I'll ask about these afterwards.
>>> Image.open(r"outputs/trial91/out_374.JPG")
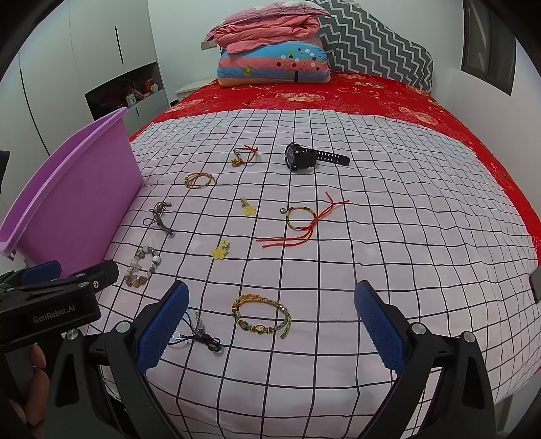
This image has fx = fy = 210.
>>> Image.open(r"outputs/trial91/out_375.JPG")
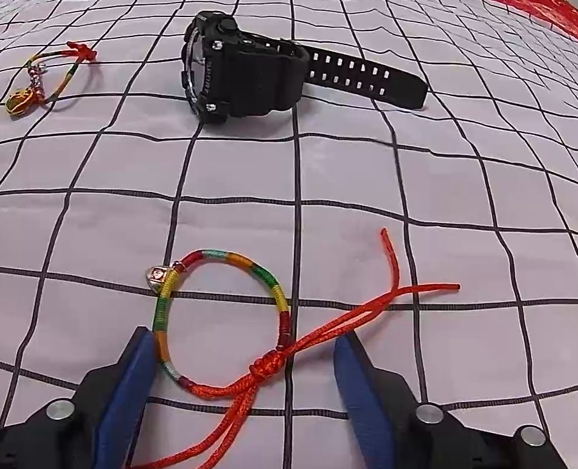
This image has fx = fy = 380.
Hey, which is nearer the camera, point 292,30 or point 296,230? point 296,230
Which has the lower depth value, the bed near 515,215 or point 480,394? point 480,394
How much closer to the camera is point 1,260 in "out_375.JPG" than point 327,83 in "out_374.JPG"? 85.4 cm
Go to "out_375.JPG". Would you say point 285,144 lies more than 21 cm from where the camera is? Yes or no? no
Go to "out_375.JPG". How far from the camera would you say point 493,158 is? about 17.8 cm
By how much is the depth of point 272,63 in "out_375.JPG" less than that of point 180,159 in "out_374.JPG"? 30.1 cm
